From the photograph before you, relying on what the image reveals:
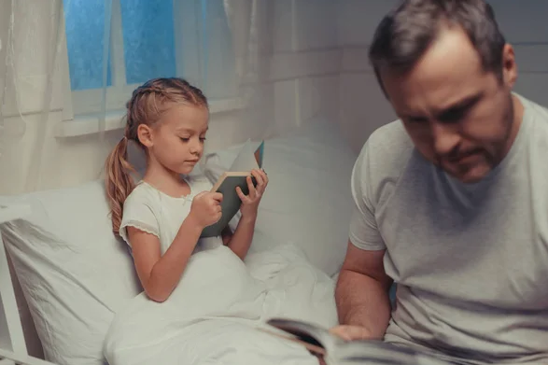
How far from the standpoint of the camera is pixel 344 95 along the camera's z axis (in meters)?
2.35

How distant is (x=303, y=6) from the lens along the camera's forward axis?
2104 mm

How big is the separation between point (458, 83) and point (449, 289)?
1.19 ft

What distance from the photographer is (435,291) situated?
1.01 metres

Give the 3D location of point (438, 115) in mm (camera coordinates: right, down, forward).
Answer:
(205, -84, 788)

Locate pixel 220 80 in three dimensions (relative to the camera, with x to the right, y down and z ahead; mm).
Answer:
(-141, -269, 1674)

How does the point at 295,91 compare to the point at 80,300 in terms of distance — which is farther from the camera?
the point at 295,91

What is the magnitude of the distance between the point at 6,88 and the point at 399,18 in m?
0.74

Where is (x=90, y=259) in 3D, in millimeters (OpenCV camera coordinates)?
(-339, 141, 1166)

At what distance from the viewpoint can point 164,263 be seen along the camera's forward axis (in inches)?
43.6

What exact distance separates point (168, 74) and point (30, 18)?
16.5 inches

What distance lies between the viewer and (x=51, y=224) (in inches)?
45.3

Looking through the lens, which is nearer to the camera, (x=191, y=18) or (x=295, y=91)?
(x=191, y=18)

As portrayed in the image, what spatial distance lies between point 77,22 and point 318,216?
749mm

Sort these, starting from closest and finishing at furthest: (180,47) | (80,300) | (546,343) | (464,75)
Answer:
(464,75) < (546,343) < (80,300) < (180,47)

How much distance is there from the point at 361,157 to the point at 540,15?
1.12 meters

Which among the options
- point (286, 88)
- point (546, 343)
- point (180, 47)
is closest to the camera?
point (546, 343)

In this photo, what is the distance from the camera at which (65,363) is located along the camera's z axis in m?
1.12

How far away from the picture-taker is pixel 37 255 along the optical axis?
113cm

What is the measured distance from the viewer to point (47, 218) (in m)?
1.15

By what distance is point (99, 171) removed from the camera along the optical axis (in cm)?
137

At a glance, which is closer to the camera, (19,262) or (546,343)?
(546,343)

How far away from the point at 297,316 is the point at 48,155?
587 mm
